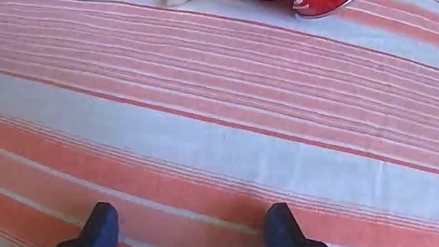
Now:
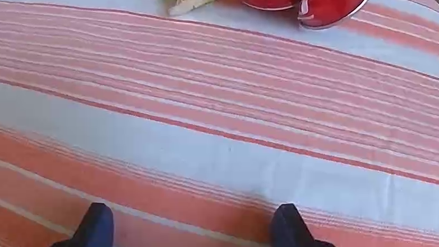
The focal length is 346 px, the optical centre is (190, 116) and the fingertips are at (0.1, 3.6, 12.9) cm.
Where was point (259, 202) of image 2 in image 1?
[254, 189]
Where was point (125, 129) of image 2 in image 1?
[123, 118]
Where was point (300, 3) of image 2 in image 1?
out of view
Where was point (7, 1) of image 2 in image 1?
out of view
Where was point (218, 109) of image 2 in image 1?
[214, 97]
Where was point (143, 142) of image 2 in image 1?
[141, 130]
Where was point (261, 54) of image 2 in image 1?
[257, 43]
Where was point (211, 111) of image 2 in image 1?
[207, 99]
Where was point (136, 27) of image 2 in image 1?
[134, 17]
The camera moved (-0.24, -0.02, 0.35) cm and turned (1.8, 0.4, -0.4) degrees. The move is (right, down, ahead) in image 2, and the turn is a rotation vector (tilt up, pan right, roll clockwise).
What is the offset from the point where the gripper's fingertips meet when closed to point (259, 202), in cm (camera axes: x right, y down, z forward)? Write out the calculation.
In image 1: (254, 189)
Lens distortion: small
With the camera's turn undone = (254, 189) rotated by (-1.8, -0.4, 0.4) degrees = (251, 201)
Disparity in x = 251 - 259 = -8 px, too small to triangulate
Estimated depth ~ 12.0 cm
Right of the camera ~ 2.5 cm
Down from the camera ~ 3.1 cm
Offset = (right, down, depth) - fingertips = (2.5, 3.1, 12.0) - (0.1, 3.6, 12.9) = (2.4, -0.5, -0.9) cm
Would closing now pinch that exact spot? maybe
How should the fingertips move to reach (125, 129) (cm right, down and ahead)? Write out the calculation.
In image 1: (123, 118)
Lens distortion: small
With the camera's turn undone = (123, 118) rotated by (-1.8, -0.4, 0.4) degrees = (120, 128)
Disparity in x = 120 - 125 = -5 px, too small to triangulate
Estimated depth ~ 14.3 cm
Right of the camera = (x - centre x) * depth / focal length = (125 - 190) * 14.3 / 346 = -2.7 cm
Down from the camera = (y - centre y) * depth / focal length = (129 - 116) * 14.3 / 346 = 0.5 cm
Offset = (right, down, depth) - fingertips = (-2.7, 0.5, 14.3) - (0.1, 3.6, 12.9) = (-2.8, -3.1, 1.4) cm
Would closing now pinch that exact spot? no
